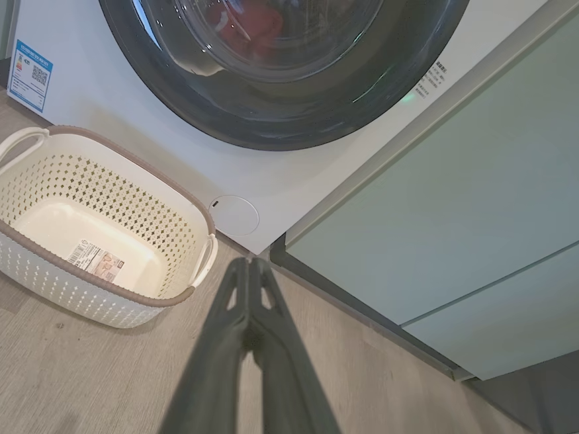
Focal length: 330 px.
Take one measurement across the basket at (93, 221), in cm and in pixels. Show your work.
Actual size ≈ 25.9 cm
Edges: (46, 298), (134, 157)
Size in pixels = √((134 - 46)² + (298 - 157)²) = 166 px
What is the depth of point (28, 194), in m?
0.522
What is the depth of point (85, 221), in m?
0.598
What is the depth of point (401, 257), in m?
0.729
